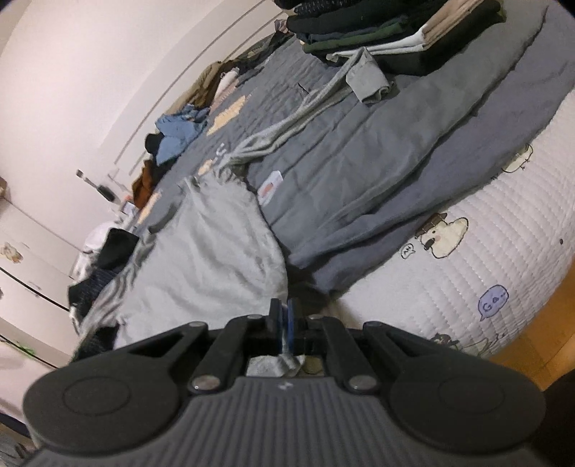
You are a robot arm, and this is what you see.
Q1. What depth does the camera see pixel <58, 185> at?
A1. 1.793 m

Q2. Tell me: the dark grey quilt at pixel <377, 172> or pixel <505, 306>, which is nearer the camera?
A2. pixel <505, 306>

Q3. what is the distance from camera to pixel <155, 113> minus the distance to pixel <483, 187>
A3. 1.460 m

Q4. Which has the larger distance to the camera, pixel <238, 203> or pixel <419, 155>?
A4. pixel <238, 203>

Q5. What distance is pixel <373, 219> from the camera at?
A5. 0.241 m

Q6. What's the length of the vector from pixel <419, 155> to the dark grey quilt at pixel <377, 172>?
A6. 0.048 m

